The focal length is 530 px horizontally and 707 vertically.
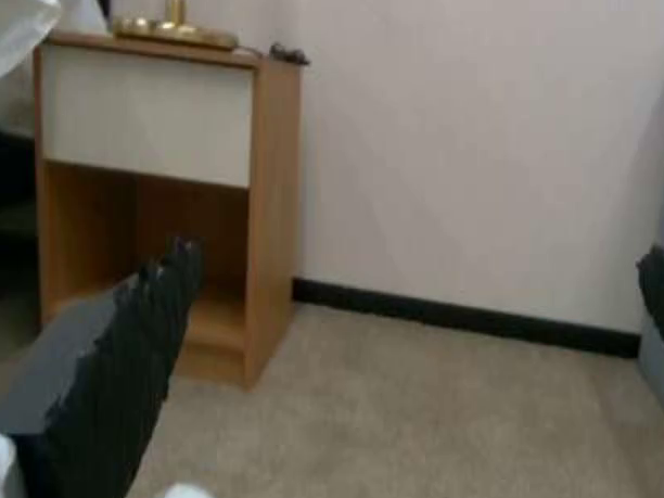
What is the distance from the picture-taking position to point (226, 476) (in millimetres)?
769

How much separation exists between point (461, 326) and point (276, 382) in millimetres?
498

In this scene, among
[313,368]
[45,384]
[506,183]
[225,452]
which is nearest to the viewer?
[45,384]

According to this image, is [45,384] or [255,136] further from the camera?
[255,136]

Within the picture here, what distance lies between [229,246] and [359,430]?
1.715 ft

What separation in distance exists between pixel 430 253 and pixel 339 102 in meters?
0.344

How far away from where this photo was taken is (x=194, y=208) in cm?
125.7

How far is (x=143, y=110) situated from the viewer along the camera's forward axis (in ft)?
2.954

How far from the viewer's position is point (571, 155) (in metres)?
1.169

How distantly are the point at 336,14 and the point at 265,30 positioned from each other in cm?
17.1

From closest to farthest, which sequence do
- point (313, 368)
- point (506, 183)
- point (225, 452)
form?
point (225, 452) < point (313, 368) < point (506, 183)

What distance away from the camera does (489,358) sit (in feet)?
3.742

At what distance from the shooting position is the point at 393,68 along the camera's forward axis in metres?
1.216

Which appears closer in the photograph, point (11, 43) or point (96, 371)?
point (96, 371)

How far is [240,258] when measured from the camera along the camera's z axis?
1.256 metres

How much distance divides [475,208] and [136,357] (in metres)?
1.191

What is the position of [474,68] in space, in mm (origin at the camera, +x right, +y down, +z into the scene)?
(328, -309, 1185)

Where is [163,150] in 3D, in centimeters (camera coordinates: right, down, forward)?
(-27.9, -12.4, 90.7)

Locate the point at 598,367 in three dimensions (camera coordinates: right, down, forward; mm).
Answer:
(608, 202, 1148)

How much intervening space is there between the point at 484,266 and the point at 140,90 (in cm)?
79.4

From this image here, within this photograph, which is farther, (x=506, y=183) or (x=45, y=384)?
(x=506, y=183)

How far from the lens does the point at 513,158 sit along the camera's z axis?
3.914ft

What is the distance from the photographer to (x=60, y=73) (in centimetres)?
91.1
